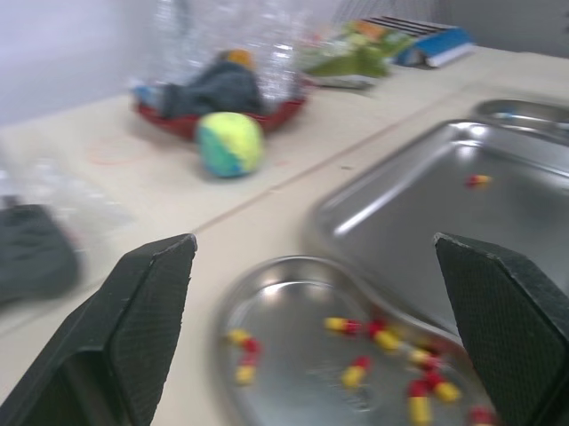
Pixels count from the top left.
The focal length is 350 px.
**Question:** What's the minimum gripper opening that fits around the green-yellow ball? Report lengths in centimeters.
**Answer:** 6.5

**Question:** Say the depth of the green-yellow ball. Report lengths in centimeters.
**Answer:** 34.5

